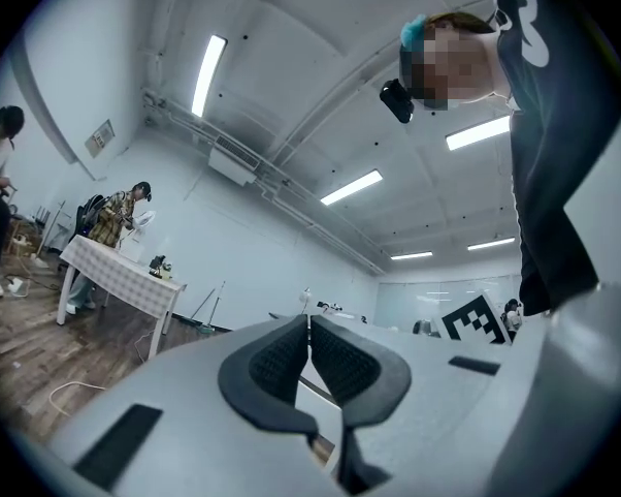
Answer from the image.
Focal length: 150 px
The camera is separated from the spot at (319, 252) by 14 ft.
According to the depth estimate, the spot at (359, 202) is 13 ft from the camera.
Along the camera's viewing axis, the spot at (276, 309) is 11 ft out.
